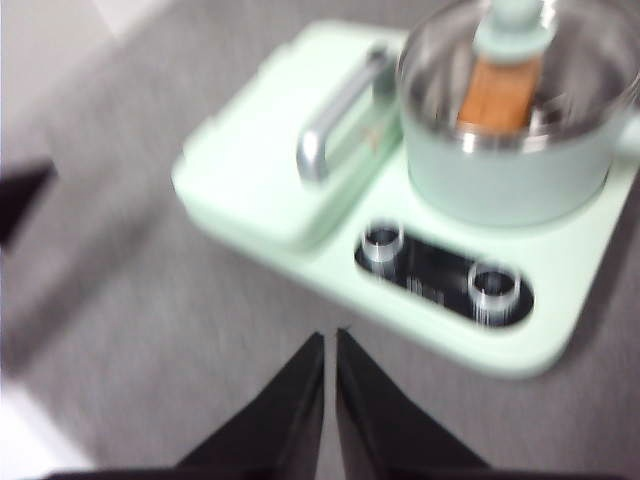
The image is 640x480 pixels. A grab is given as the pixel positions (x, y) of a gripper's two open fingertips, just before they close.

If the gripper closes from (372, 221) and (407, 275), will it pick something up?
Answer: Yes

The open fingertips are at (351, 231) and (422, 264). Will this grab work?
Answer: Yes

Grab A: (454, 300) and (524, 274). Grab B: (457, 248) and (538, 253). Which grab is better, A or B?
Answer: A

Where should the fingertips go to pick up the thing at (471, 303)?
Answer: [[452, 288], [537, 298]]

